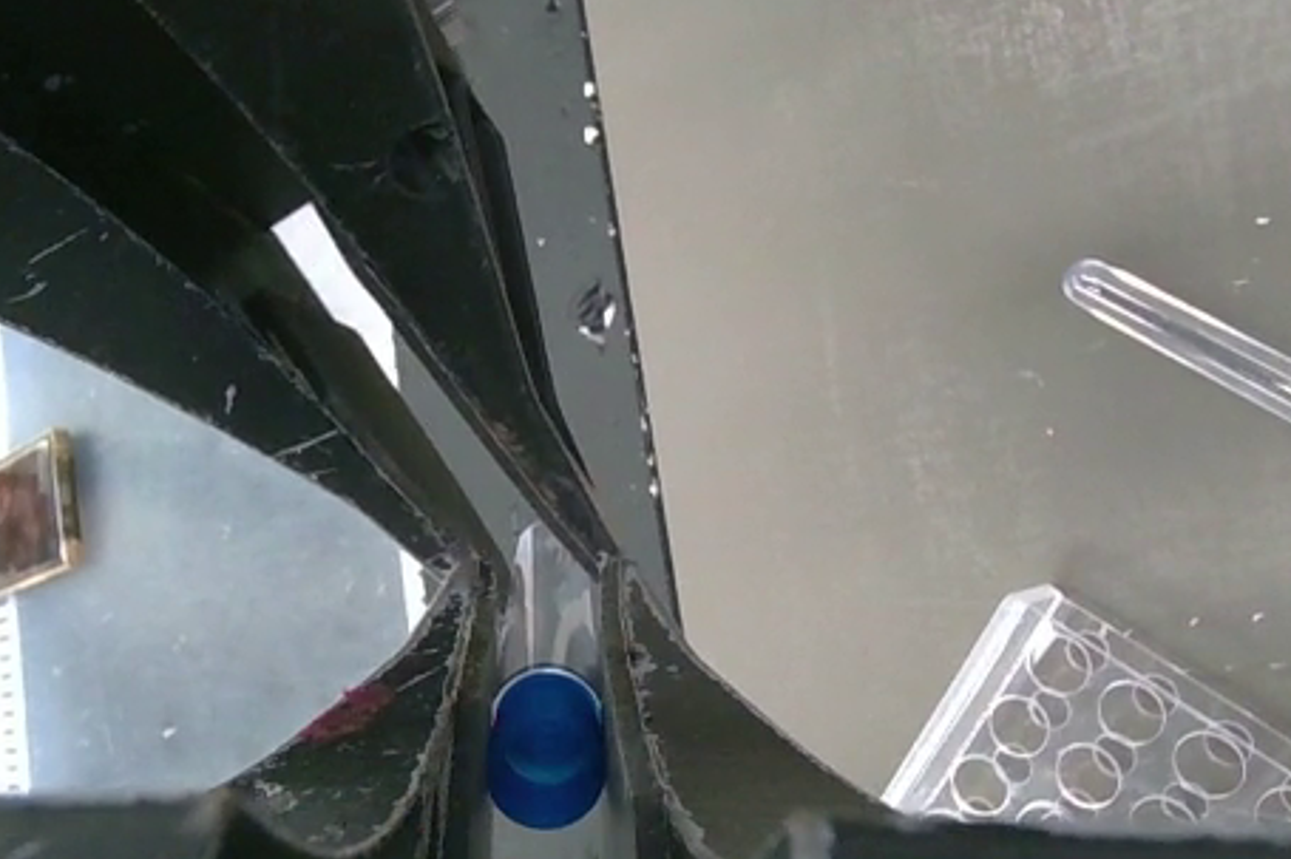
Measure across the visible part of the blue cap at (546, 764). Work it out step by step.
True span ≈ 1.6 cm
Opposite edges: (546, 667), (546, 832)
Apparent span = 832 - 667 = 165 px
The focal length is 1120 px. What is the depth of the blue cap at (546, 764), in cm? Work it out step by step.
Depth = focal length * true span / apparent span = 1120 * 1.6 / 165 = 10.9 cm
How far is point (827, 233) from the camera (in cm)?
34.7
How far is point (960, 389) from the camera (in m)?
0.320
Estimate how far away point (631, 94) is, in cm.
39.7
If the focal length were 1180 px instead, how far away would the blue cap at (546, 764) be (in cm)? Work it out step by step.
Depth = focal length * true span / apparent span = 1180 * 1.6 / 165 = 11.4 cm
